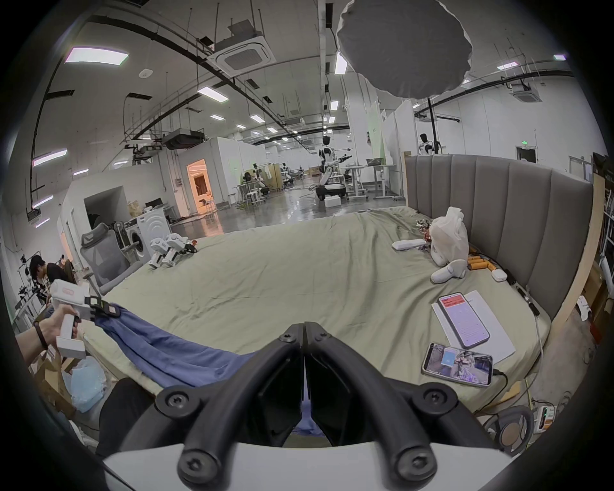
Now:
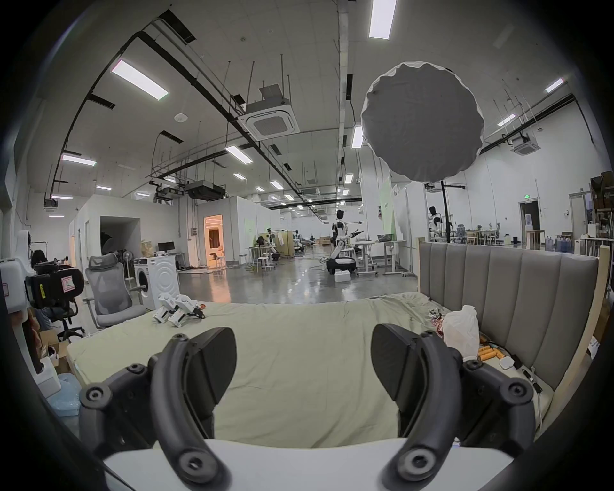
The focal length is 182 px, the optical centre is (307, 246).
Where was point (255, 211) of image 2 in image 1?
[238, 149]
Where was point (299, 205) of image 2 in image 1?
[284, 137]
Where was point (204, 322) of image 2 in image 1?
[196, 255]
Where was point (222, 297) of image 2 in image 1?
[215, 234]
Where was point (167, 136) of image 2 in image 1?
[134, 96]
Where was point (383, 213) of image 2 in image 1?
[372, 138]
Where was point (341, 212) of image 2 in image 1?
[327, 138]
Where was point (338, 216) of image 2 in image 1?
[324, 142]
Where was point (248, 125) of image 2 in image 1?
[219, 63]
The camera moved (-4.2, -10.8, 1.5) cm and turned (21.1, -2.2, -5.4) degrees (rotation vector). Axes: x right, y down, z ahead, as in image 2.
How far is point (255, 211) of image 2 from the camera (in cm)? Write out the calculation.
Same point in image 1: (238, 149)
Lens distortion: too large to triangulate
Depth by eye ≈ 807.6 cm
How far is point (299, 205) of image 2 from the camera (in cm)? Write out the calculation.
Same point in image 1: (284, 137)
Lens distortion: too large to triangulate
Depth by eye ≈ 783.1 cm
